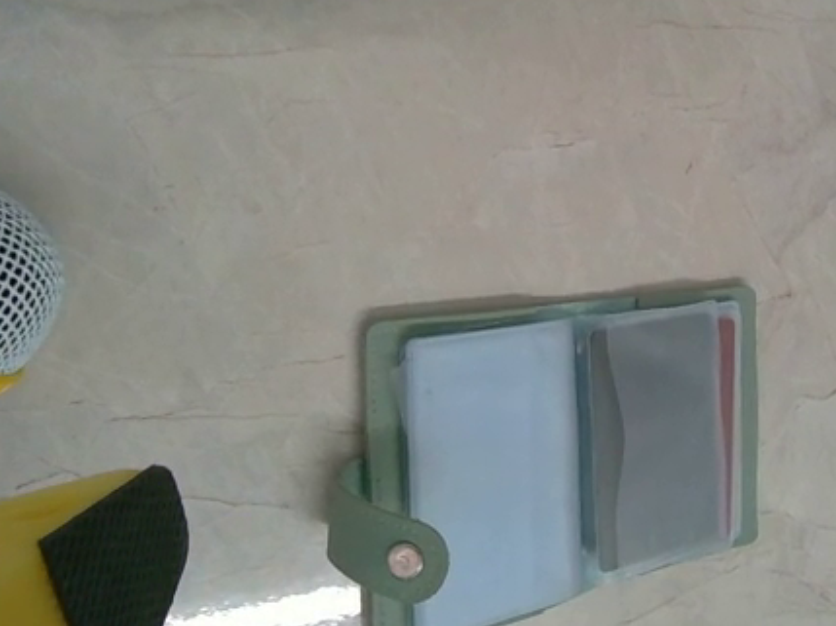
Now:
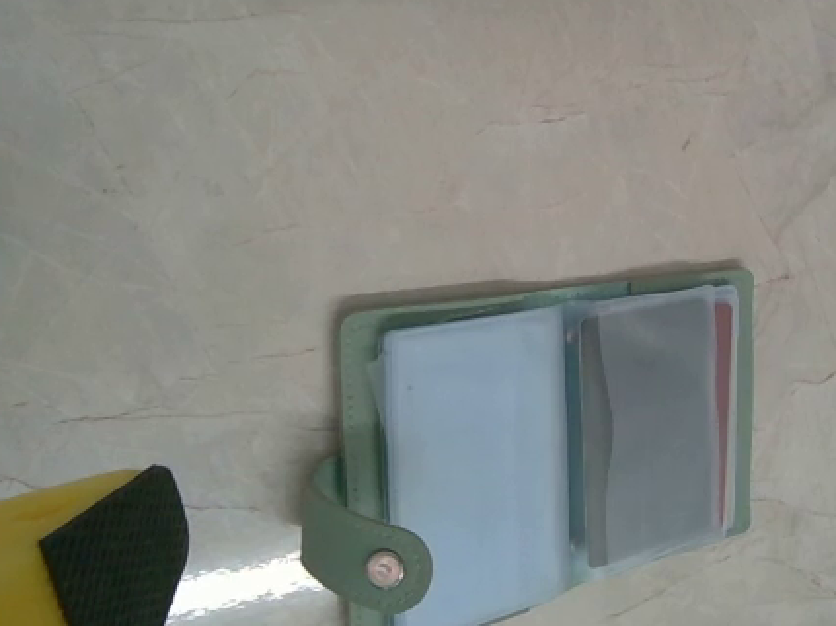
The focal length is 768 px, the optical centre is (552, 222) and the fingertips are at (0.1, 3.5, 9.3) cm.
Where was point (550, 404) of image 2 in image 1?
[562, 412]
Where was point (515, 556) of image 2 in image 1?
[529, 557]
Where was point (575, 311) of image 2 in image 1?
[585, 323]
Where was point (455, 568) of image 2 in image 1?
[472, 567]
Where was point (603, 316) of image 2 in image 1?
[610, 329]
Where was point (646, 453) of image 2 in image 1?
[655, 461]
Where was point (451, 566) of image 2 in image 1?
[468, 565]
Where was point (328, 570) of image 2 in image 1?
[352, 561]
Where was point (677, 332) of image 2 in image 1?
[682, 346]
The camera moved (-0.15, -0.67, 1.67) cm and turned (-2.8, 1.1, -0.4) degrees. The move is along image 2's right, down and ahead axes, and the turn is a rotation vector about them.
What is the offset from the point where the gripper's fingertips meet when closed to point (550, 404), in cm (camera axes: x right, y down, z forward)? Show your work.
Same point in image 1: (562, 412)
Lens distortion: small
With the camera's turn undone = (562, 412) rotated by (2.8, -1.1, 0.4) degrees = (546, 373)
Disparity in y = 373 − 404 = -31 px
Pixels from centre = 373 − 222 = 151 px
Depth = (focal length × move down − pixels from centre × move ahead) ÷ disparity = (768 × (-0.67) − 151 × 1.67) ÷ (-31) = (-514.56 − 252.17) ÷ (-31) = -766.73 ÷ (-31) = 24.7 cm
Right of the camera = (x − centre x) × depth ÷ focal length = (550 − 552) × 24.7 ÷ 768 = -0.1 cm
Down from the camera = (y − centre y) × depth ÷ focal length = (404 − 222) × 24.7 ÷ 768 = 5.9 cm
Offset = (right, down, depth) − fingertips = (-0.1, 5.9, 24.7) − (0.1, 3.5, 9.3) = (-0.2, 2.4, 15.4) cm
If I closed now, would that point be between the fingertips? no
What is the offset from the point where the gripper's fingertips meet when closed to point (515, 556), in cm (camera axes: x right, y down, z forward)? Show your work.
Same point in image 1: (529, 557)
Lens distortion: small
With the camera's turn undone = (529, 557) rotated by (2.8, -1.1, 0.4) degrees = (513, 513)
Disparity in y = 513 − 556 = -43 px
Pixels from centre = 513 − 222 = 291 px
Depth = (focal length × move down − pixels from centre × move ahead) ÷ disparity = (768 × (-0.67) − 291 × 1.67) ÷ (-43) = (-514.56 − 485.97) ÷ (-43) = -1000.53 ÷ (-43) = 23.3 cm
Right of the camera = (x − centre x) × depth ÷ focal length = (515 − 552) × 23.3 ÷ 768 = -1.1 cm
Down from the camera = (y − centre y) × depth ÷ focal length = (556 − 222) × 23.3 ÷ 768 = 10.1 cm
Offset = (right, down, depth) − fingertips = (-1.1, 10.1, 23.3) − (0.1, 3.5, 9.3) = (-1.2, 6.6, 14.0) cm
If I closed now, would that point be between the fingertips? no
